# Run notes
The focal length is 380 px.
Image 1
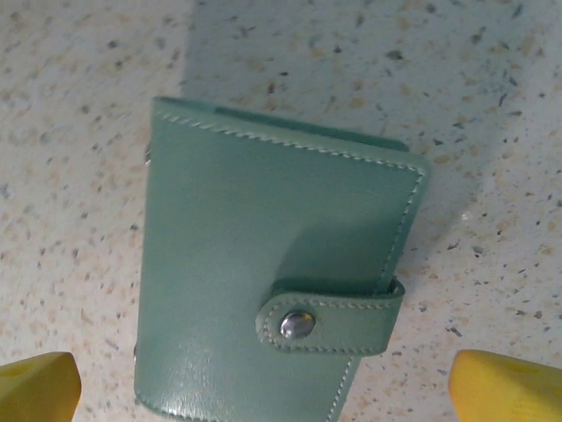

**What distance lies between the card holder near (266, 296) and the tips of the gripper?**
0.023 meters.

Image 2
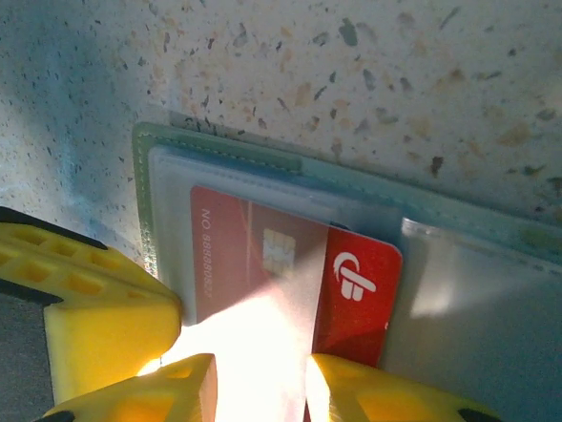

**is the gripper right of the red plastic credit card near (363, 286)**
No.

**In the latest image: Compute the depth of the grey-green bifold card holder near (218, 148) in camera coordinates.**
0.101 meters.

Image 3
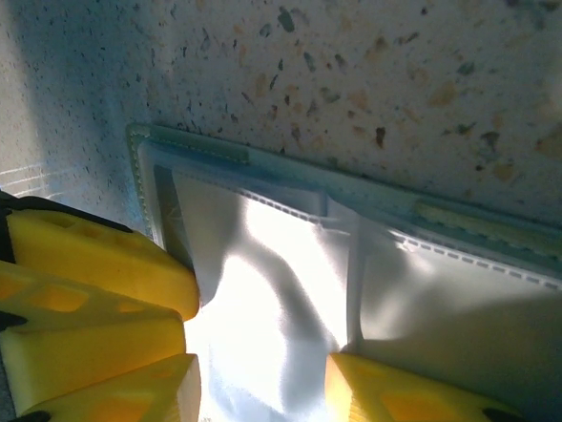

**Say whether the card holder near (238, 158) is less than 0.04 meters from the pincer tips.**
No.

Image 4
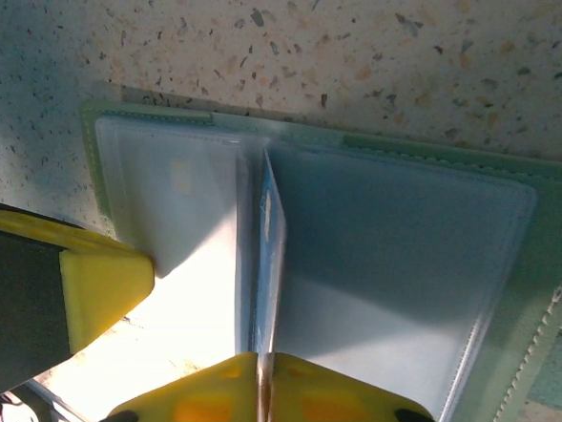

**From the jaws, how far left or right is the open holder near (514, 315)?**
Right 0.060 meters.

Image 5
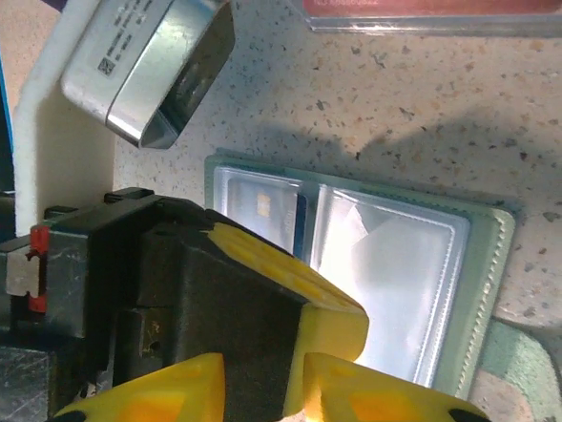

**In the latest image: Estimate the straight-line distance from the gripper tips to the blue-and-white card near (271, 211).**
0.107 meters.

